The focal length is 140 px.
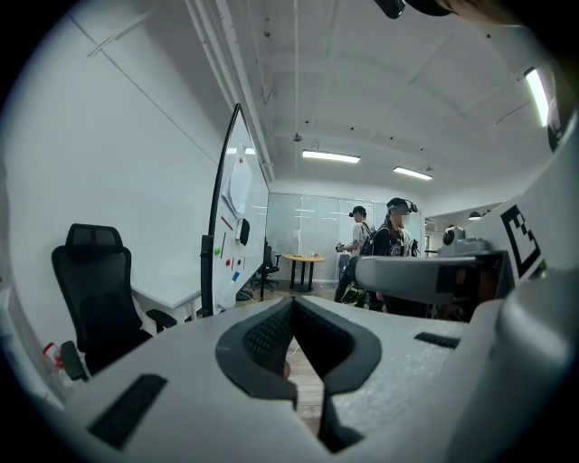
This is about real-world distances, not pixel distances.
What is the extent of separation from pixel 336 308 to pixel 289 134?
3.668 m

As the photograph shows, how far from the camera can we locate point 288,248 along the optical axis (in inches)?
141.91

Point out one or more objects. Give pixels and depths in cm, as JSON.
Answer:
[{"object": "board", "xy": [232, 238], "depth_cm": 61.8}]

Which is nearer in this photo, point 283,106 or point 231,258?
point 231,258

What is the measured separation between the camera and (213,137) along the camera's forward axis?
1.635 meters

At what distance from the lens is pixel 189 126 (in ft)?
3.608

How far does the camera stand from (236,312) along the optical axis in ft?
0.258

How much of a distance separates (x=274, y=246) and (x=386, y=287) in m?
3.578

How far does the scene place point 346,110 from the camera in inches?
87.40

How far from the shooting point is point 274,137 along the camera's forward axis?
2.966m

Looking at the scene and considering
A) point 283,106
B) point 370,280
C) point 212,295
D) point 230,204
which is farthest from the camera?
point 283,106

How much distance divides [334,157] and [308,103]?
1.275 metres

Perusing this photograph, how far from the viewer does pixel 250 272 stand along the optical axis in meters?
0.977

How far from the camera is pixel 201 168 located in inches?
58.63

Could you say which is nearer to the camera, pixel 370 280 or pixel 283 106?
pixel 370 280

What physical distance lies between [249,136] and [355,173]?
3.992 metres

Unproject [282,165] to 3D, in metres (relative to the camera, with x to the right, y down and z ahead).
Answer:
(-0.235, -1.920, 3.798)

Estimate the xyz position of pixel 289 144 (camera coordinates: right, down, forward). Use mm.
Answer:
(-20, -2298, 3303)
